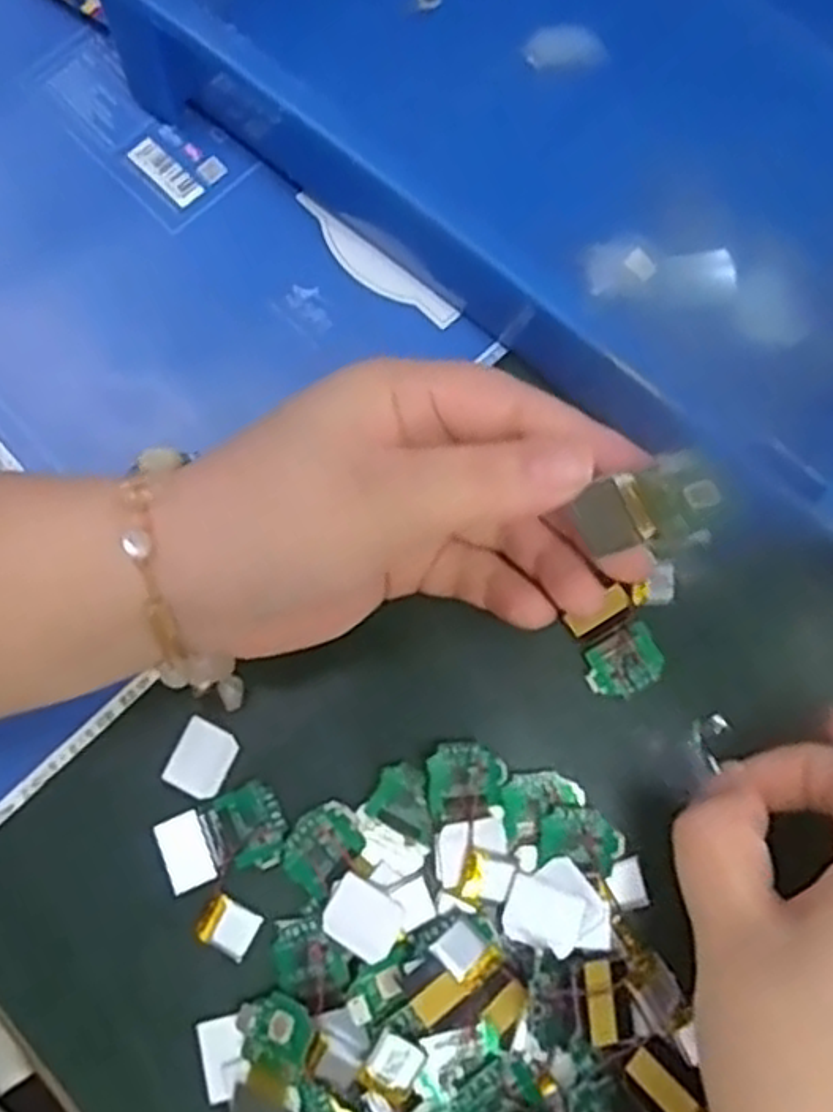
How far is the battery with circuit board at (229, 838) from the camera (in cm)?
30.5
